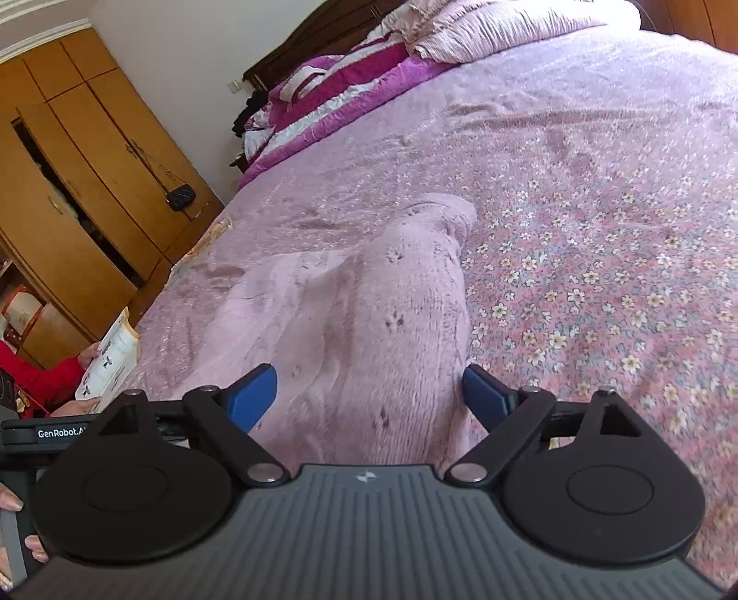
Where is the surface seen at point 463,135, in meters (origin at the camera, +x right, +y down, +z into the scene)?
(0.163, -0.261, 0.527)

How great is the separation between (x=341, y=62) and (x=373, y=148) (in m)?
1.159

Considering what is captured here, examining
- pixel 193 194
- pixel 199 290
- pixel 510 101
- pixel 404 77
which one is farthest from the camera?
pixel 193 194

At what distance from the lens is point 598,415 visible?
6.9 cm

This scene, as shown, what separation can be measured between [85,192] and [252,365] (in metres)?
2.243

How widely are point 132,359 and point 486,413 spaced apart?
0.829 meters

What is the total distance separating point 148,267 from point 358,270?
221.6 cm

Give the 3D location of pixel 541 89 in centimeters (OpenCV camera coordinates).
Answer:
(34.8, -40.0, 53.9)

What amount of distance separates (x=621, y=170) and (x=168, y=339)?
0.778 m

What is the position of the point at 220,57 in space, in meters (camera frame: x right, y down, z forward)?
(-1.011, -1.596, 1.811)

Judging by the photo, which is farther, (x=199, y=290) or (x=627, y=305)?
(x=199, y=290)

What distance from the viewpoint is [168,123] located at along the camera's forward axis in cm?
219.6

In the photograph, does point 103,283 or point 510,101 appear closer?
point 510,101

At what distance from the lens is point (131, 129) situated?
1.941 meters

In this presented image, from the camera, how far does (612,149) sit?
0.295 meters

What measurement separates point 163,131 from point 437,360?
2.950 m

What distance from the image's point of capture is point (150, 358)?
0.599 m

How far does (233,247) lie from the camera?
0.803 meters

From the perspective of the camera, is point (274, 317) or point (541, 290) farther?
point (274, 317)

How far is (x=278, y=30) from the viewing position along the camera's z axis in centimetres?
167.3

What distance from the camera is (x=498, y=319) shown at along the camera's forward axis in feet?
0.775

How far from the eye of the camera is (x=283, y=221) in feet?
2.377

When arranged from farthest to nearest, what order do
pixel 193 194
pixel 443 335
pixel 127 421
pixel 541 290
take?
pixel 193 194
pixel 541 290
pixel 443 335
pixel 127 421
